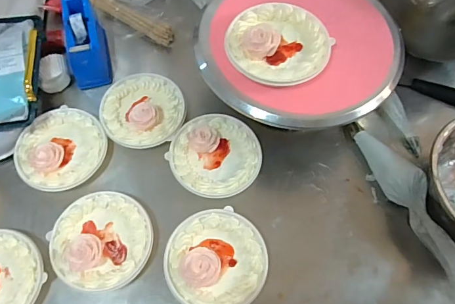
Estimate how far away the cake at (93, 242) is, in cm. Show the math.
Endpoints: (45, 237), (153, 237)
True size: about 15.0 cm
Size in the image = 153 - 45 = 108 px
Focal length: about 380 px
Depth = focal length * true size / size in the image = 380 * 15.0 / 108 = 52.8 cm
